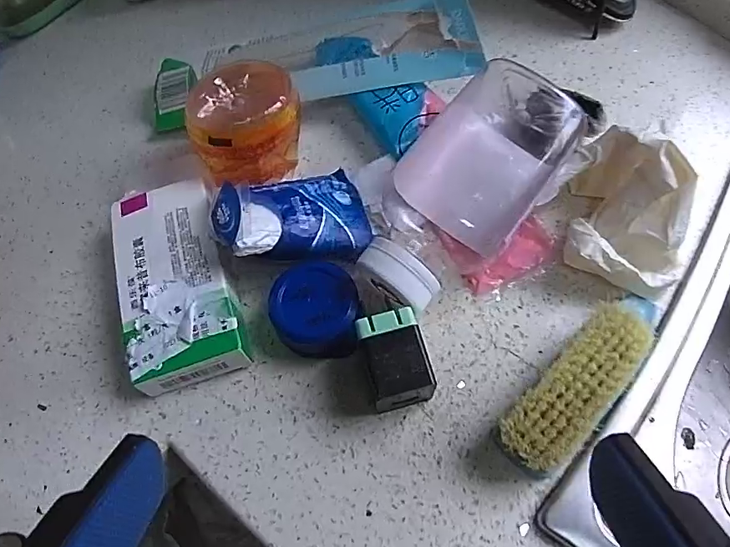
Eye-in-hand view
Query: If the photo were flipped upside down, which of the blue lid or the long blue package would end up nearer the top edge?
Result: The blue lid
Query: If you crop this photo from the bottom edge upward, is the blue lid the last of the two to be cut away, compared with the crumpled blue wrapper?
Result: No
